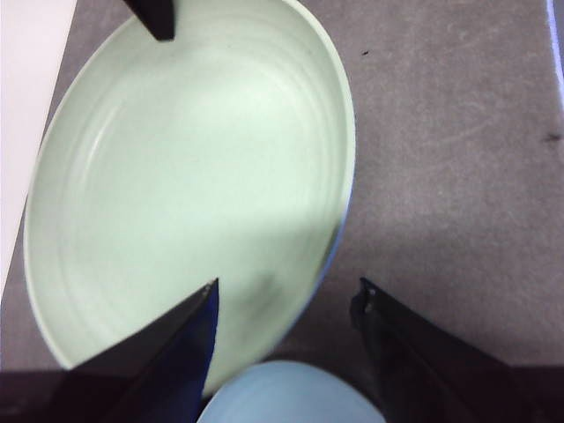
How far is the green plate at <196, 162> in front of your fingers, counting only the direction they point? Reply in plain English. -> Depth-wise, along the approach, the green plate at <196, 162> lies in front of the fingers by 11.5 cm.
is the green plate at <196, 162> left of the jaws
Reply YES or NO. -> YES.
